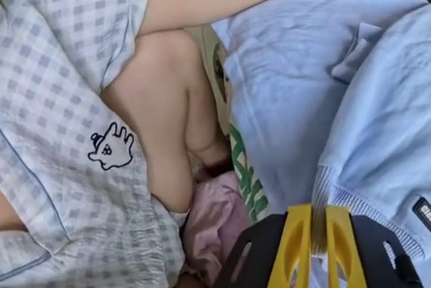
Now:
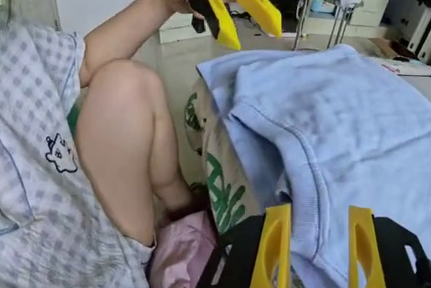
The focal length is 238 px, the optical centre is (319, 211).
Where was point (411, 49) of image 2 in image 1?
out of view
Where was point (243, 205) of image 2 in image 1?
[265, 196]
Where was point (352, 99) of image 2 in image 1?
[416, 66]
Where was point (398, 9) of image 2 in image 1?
out of view
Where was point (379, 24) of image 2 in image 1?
out of view
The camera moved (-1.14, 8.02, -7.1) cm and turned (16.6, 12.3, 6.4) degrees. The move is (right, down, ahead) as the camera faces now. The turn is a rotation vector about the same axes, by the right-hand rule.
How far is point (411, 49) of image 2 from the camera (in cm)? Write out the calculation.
In image 1: out of view, so can't triangulate
Depth ≈ 184.3 cm
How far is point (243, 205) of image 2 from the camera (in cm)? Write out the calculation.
In image 1: (265, 196)
Lens distortion: small
Corrected for the turn = (265, 196) rotated by (-16.6, -12.3, -6.4) degrees = (207, 278)
Shift in y = 278 - 205 = 73 px
Pixels from centre = 278 - 211 = 67 px
Depth = (focal length × move down - pixels from centre × move ahead) / shift = (238 × 8.02 - 67 × (-7.1)) / 73 = (1908.76 - (-475.7)) / 73 = 2384.46 / 73 = 32.7 cm
